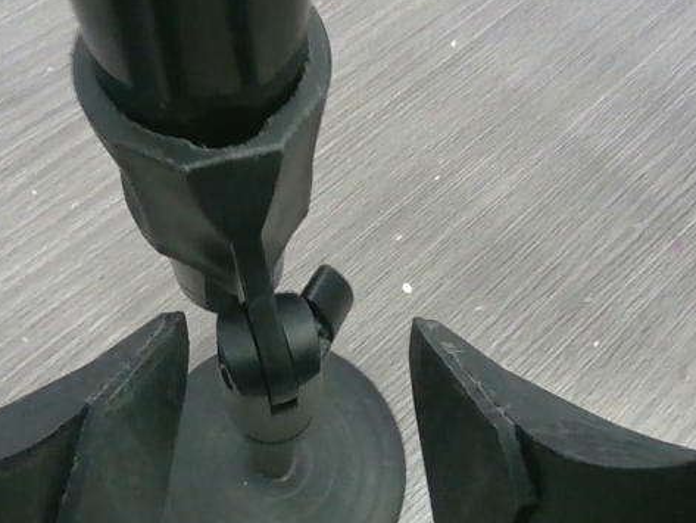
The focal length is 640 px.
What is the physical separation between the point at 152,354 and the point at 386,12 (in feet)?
1.16

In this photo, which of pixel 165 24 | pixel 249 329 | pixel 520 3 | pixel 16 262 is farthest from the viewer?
pixel 520 3

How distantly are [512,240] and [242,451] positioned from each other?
0.583 feet

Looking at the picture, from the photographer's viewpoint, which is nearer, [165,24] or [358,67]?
[165,24]

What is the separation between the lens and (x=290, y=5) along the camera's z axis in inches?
3.12

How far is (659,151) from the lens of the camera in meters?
0.38

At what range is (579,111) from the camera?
0.39m

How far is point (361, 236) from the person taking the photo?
1.113ft

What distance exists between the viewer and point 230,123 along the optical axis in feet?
0.29

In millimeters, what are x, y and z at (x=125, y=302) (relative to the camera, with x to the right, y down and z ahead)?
(-112, 21, 313)

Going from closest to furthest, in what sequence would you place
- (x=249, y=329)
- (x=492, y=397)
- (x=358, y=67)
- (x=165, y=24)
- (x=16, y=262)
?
(x=165, y=24) → (x=492, y=397) → (x=249, y=329) → (x=16, y=262) → (x=358, y=67)

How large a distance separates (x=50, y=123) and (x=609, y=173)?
322mm

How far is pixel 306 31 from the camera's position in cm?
9.1

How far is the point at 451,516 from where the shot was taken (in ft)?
0.36

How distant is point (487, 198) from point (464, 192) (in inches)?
0.52

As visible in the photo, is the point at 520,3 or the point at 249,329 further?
the point at 520,3

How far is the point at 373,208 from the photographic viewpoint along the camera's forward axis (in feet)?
1.14

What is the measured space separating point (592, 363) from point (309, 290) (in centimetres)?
20.9

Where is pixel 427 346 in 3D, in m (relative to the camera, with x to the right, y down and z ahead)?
(0.016, 0.017, 0.127)

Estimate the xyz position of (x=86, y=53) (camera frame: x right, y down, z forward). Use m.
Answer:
(-0.038, -0.030, 0.089)

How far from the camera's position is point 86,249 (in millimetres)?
324

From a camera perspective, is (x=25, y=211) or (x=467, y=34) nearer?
(x=25, y=211)

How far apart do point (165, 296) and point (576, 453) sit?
0.27 metres
